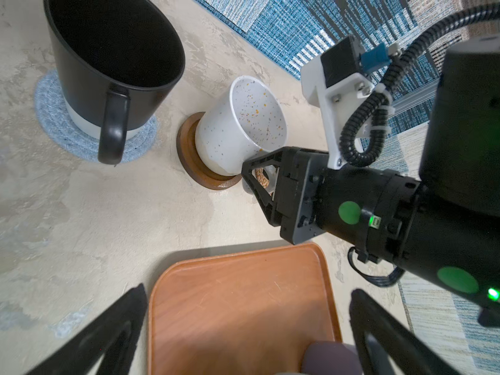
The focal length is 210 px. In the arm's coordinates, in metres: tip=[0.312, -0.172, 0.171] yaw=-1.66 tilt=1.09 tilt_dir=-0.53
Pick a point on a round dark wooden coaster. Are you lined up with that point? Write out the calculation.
Round dark wooden coaster: pixel (212, 180)
Where the gripper would land if it went straight down: (146, 299)
Error right in the image ≈ 0.056 m
Error up in the image ≈ 0.129 m
Image right, in the arm's axes = (cos(yaw), sin(yaw)) = (cos(-1.66), sin(-1.66)) = (-0.089, -0.996)
Image up, in the arm's axes = (-sin(yaw), cos(yaw)) = (0.996, -0.089)
Move = error right · image right + error up · image up = 0.056 · (-0.089, -0.996) + 0.129 · (0.996, -0.089) = (0.124, -0.067) m
New position = tip + move = (0.312, -0.172) + (0.124, -0.067) = (0.436, -0.239) m
Distance to move = √(0.124² + (-0.067)²) = 0.141 m
Lined up (within 0.02 m)? 0.141 ≥ 0.02, so no
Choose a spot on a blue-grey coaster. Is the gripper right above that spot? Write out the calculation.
Blue-grey coaster: pixel (57, 124)
Where the gripper would land if it went straight down: (146, 299)
Error right in the image ≈ -0.105 m
Error up in the image ≈ 0.135 m
Image right, in the arm's axes = (cos(yaw), sin(yaw)) = (cos(-1.66), sin(-1.66)) = (-0.089, -0.996)
Image up, in the arm's axes = (-sin(yaw), cos(yaw)) = (0.996, -0.089)
Move = error right · image right + error up · image up = -0.105 · (-0.089, -0.996) + 0.135 · (0.996, -0.089) = (0.144, 0.093) m
New position = tip + move = (0.312, -0.172) + (0.144, 0.093) = (0.456, -0.079) m
Distance to move = √(0.144² + 0.093²) = 0.171 m
Lined up (within 0.02 m)? 0.171 ≥ 0.02, so no
